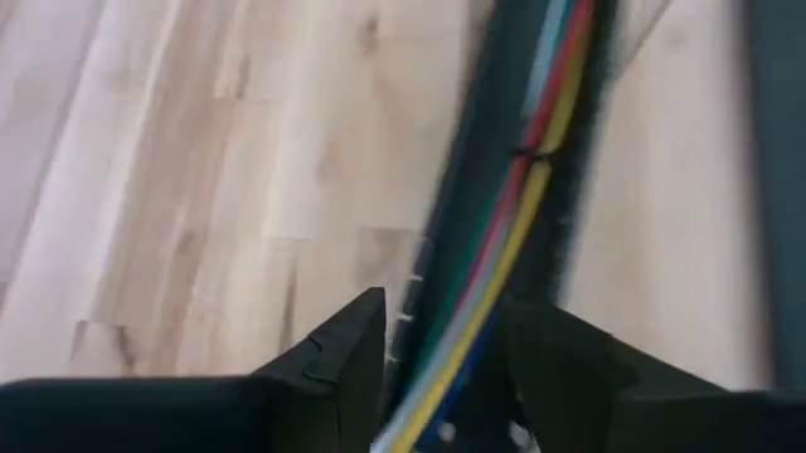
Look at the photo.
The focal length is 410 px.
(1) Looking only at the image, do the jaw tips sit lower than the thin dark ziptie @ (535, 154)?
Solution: yes
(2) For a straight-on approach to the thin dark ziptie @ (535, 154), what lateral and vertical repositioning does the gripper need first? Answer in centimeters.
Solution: right 4.8 cm / up 2.2 cm
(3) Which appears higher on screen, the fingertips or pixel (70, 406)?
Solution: the fingertips
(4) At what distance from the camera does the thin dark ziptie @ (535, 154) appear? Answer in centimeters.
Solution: 18.7 cm
